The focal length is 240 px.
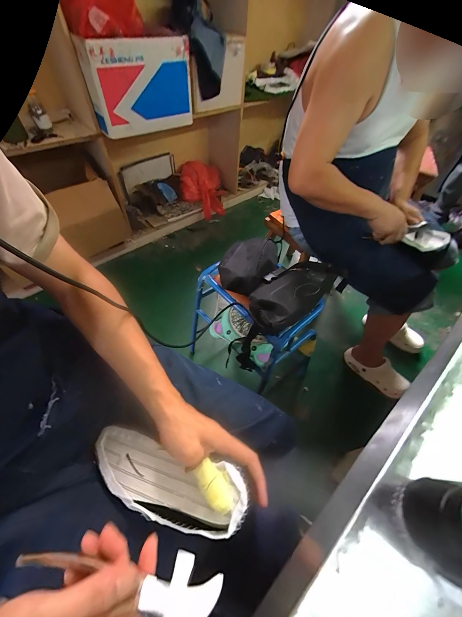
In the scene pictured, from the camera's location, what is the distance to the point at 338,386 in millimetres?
1180

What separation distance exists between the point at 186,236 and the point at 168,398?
1589mm

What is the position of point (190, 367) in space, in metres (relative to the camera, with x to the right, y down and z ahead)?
(-0.078, 0.114, 0.469)

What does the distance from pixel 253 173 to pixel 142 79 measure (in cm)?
138.3

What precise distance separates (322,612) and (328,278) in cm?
62.1

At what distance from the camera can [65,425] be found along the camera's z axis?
37.1 cm

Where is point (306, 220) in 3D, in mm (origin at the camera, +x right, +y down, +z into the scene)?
(258, -298, 828)

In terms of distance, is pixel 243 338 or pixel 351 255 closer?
pixel 243 338

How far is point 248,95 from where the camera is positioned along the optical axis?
186.3 cm

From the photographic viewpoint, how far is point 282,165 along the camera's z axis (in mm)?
825

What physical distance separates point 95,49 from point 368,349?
156.8 centimetres

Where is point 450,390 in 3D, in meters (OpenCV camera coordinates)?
(0.289, 0.107, 0.321)

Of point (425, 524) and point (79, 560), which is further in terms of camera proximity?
point (79, 560)

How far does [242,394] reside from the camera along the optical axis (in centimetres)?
45.7

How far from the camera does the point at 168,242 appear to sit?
5.571ft

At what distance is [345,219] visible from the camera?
70.2cm

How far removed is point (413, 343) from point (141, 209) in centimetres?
182.8

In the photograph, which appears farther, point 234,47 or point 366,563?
point 234,47

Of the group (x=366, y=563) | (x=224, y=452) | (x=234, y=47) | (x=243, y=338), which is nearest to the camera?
(x=366, y=563)

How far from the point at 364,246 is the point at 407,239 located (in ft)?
0.396

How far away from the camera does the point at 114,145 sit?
4.978ft

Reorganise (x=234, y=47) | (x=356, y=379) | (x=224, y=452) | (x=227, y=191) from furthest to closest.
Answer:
1. (x=227, y=191)
2. (x=234, y=47)
3. (x=356, y=379)
4. (x=224, y=452)

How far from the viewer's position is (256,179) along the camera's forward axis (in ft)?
7.275
